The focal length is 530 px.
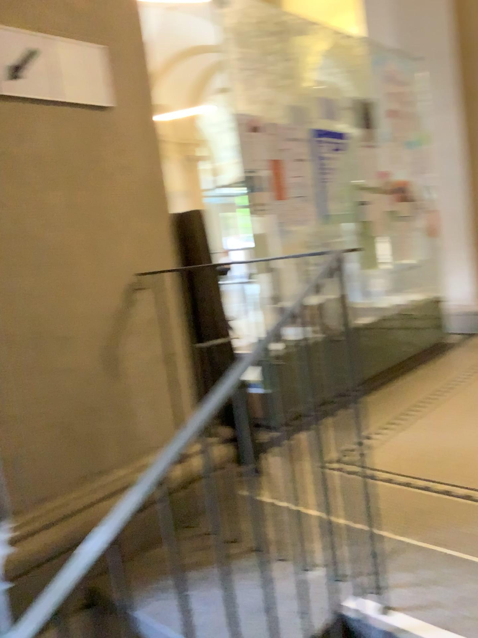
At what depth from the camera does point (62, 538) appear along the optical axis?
1.72 meters

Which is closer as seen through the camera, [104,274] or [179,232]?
[104,274]

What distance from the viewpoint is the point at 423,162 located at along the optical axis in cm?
441

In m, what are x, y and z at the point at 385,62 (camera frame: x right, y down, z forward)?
(1.12, -1.96, 4.09)

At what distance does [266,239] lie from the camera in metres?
2.99

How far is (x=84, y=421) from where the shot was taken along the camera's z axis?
1887mm

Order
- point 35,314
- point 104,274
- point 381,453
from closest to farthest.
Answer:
point 35,314 < point 104,274 < point 381,453

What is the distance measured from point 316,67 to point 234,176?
117cm

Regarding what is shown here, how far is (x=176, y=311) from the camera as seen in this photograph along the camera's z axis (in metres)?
2.22

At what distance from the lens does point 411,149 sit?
431cm

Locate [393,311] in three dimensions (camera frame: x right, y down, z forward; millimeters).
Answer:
(1171, -43, 4066)

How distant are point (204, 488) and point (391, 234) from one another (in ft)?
8.77

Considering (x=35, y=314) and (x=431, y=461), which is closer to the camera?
(x=35, y=314)

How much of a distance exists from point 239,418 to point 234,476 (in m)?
0.87

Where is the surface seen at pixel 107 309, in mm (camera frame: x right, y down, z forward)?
(-490, -30, 1963)

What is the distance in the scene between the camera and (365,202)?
3.85 meters

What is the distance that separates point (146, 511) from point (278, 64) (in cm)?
256

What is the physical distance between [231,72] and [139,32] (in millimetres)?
886

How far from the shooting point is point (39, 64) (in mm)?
1777

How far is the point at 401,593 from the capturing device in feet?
4.99

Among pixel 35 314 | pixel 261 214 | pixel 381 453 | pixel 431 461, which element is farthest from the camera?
pixel 261 214

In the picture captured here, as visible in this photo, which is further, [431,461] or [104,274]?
[431,461]

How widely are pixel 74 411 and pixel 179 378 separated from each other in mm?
494
